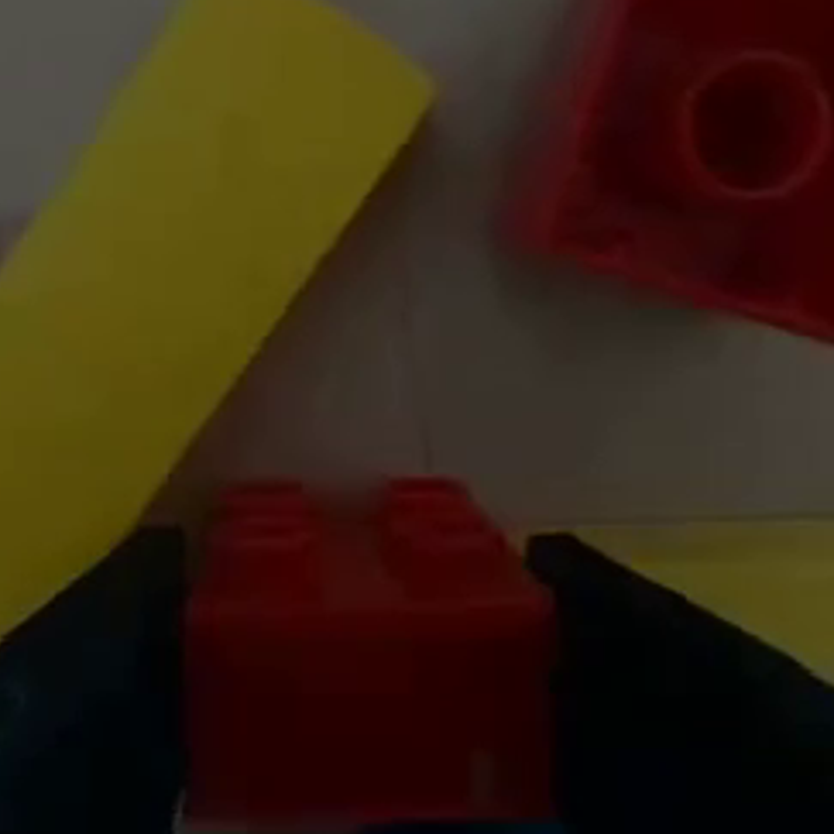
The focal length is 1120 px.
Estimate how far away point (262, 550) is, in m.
0.095
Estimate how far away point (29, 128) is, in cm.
11.2
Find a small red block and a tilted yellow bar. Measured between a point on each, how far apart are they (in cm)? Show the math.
Small red block: pixel (368, 646), depth: about 8.5 cm
Tilted yellow bar: pixel (128, 310), depth: about 9.9 cm
Offset across the image: about 3.3 cm
Depth offset = 9.9 - 8.5 = 1.4 cm
Straight-line distance = sqrt(offset across the image^2 + depth offset^2) = sqrt(3.3^2 + 1.4^2) = 3.6 cm
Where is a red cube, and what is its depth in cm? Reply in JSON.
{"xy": [749, 118], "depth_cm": 9.1}
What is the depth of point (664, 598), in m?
0.089
